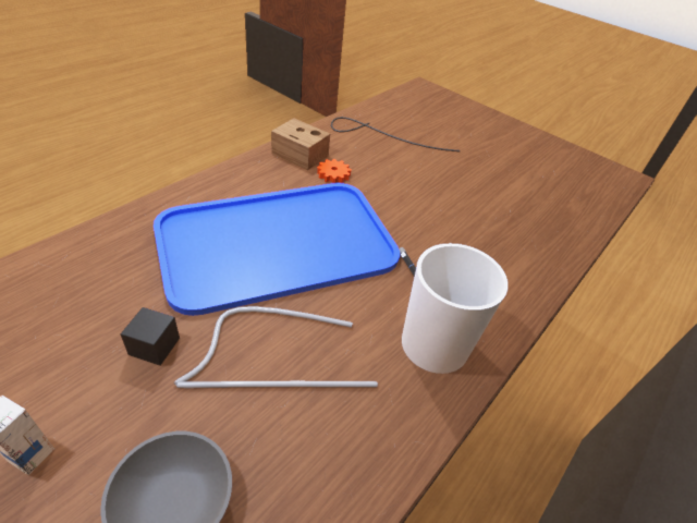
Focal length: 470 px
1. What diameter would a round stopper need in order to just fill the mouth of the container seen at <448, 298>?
~7.8 centimeters
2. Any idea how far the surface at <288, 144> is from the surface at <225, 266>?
~24.8 centimeters
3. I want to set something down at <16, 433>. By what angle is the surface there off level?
~90 degrees
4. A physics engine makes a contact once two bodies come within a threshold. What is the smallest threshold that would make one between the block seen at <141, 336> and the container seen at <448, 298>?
~22.9 centimeters
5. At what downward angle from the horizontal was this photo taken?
~44 degrees
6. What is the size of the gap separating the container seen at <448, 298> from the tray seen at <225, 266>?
~7.6 centimeters
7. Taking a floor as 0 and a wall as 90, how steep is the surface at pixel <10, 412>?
~1 degree
